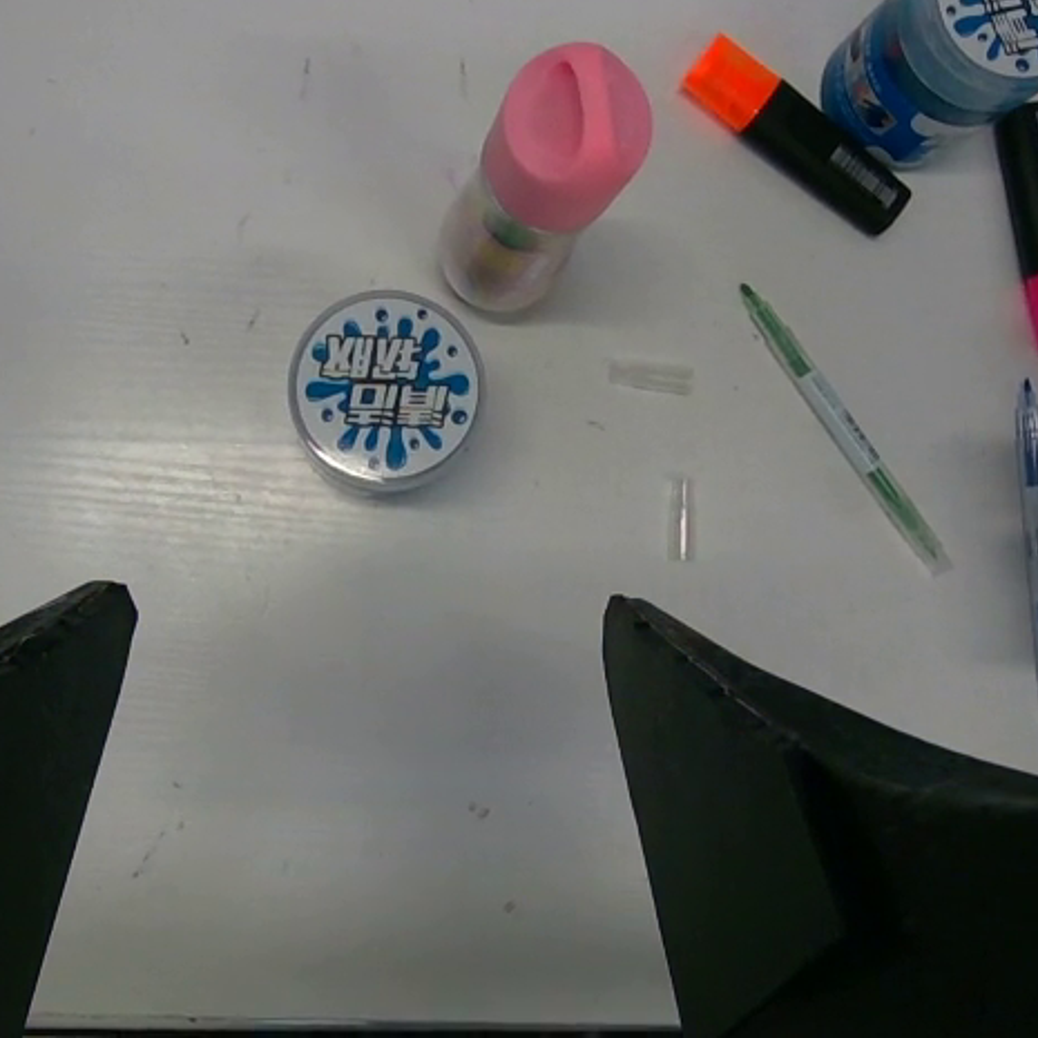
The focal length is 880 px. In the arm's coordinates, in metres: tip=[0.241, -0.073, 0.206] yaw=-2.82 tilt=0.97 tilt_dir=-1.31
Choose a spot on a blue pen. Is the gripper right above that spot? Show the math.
Blue pen: pixel (1030, 418)
Spot straight below the gripper: (335, 593)
Gap right in the image ≈ 0.291 m
Gap up in the image ≈ 0.075 m
Image right, in the arm's axes = (cos(yaw), sin(yaw)) = (cos(-2.82), sin(-2.82)) = (-0.949, -0.316)
Image up, in the arm's axes = (-sin(yaw), cos(yaw)) = (0.316, -0.949)
Move = gap right × image right + gap up × image up = 0.291 × (-0.949, -0.316) + 0.075 × (0.316, -0.949) = (-0.252, -0.163) m
Goal = tip + move = (0.241, -0.073) + (-0.252, -0.163) = (-0.011, -0.236) m
Distance to move = √((-0.252)² + (-0.163)²) = 0.300 m
Lined up (within 0.02 m)? 0.300 ≥ 0.02, so no
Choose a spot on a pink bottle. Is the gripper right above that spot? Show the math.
Pink bottle: pixel (568, 139)
Spot straight below the gripper: (335, 593)
Gap right in the image ≈ 0.055 m
Gap up in the image ≈ 0.119 m
Image right, in the arm's axes = (cos(yaw), sin(yaw)) = (cos(-2.82), sin(-2.82)) = (-0.949, -0.316)
Image up, in the arm's axes = (-sin(yaw), cos(yaw)) = (0.316, -0.949)
Move = gap right × image right + gap up × image up = 0.055 × (-0.949, -0.316) + 0.119 × (0.316, -0.949) = (-0.015, -0.130) m
Goal = tip + move = (0.241, -0.073) + (-0.015, -0.130) = (0.226, -0.203) m
Distance to move = √((-0.015)² + (-0.130)²) = 0.131 m
Lined up (within 0.02 m)? 0.131 ≥ 0.02, so no
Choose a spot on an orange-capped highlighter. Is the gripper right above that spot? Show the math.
Orange-capped highlighter: pixel (733, 83)
Spot straight below the gripper: (335, 593)
Gap right in the image ≈ 0.156 m
Gap up in the image ≈ 0.205 m
Image right, in the arm's axes = (cos(yaw), sin(yaw)) = (cos(-2.82), sin(-2.82)) = (-0.949, -0.316)
Image up, in the arm's axes = (-sin(yaw), cos(yaw)) = (0.316, -0.949)
Move = gap right × image right + gap up × image up = 0.156 × (-0.949, -0.316) + 0.205 × (0.316, -0.949) = (-0.083, -0.244) m
Goal = tip + move = (0.241, -0.073) + (-0.083, -0.244) = (0.158, -0.317) m
Distance to move = √((-0.083)² + (-0.244)²) = 0.258 m
Lined up (within 0.02 m)? 0.258 ≥ 0.02, so no
